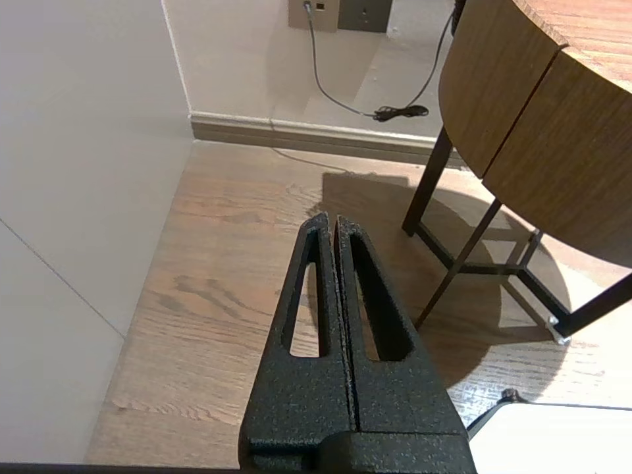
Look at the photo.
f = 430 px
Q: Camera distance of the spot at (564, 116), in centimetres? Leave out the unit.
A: 36.8
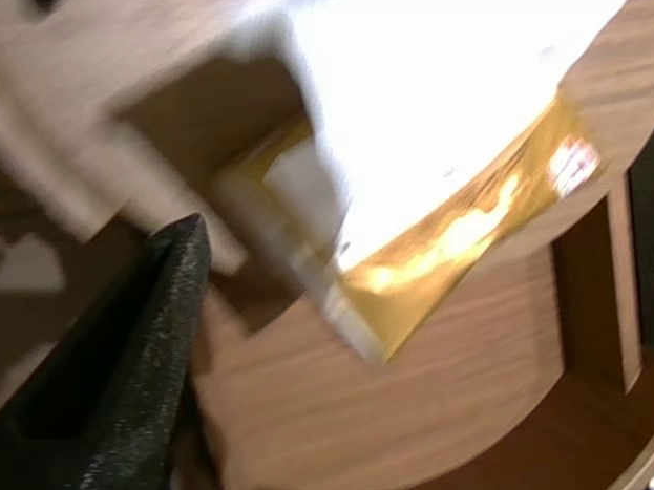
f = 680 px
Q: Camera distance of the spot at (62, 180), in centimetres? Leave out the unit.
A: 26.7
